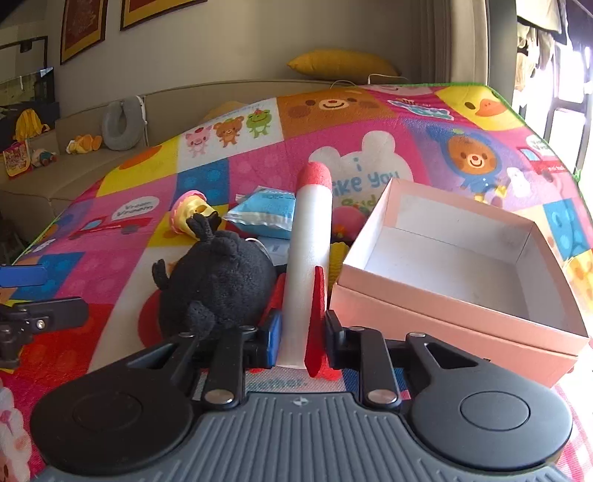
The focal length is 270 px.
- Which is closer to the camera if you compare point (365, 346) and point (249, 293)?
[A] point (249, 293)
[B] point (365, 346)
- [B]
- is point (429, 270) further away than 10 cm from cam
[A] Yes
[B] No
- [A]
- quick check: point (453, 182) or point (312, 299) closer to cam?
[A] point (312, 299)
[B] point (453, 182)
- [A]
